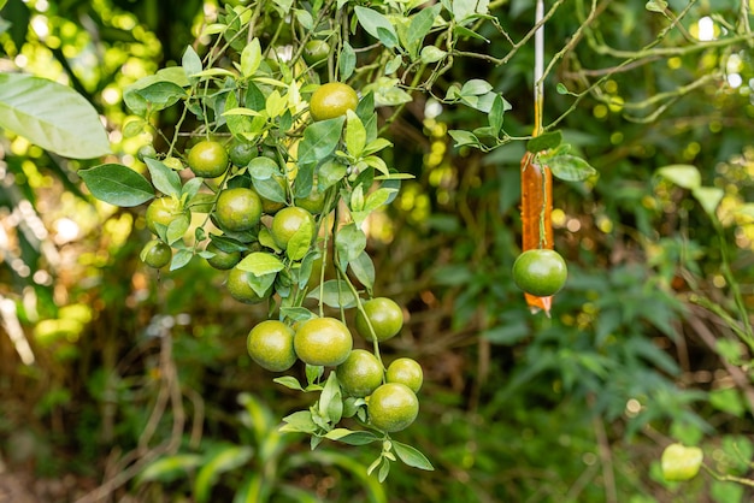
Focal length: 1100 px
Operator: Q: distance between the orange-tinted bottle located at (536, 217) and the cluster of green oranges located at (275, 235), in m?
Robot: 0.230 meters
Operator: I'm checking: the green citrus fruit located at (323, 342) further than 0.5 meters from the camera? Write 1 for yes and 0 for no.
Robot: 1
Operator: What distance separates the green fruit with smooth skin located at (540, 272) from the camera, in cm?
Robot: 84.1 centimeters
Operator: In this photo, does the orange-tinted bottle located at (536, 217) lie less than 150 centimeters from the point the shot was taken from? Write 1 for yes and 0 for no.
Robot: 1
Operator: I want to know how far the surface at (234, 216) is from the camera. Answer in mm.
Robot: 778 millimeters
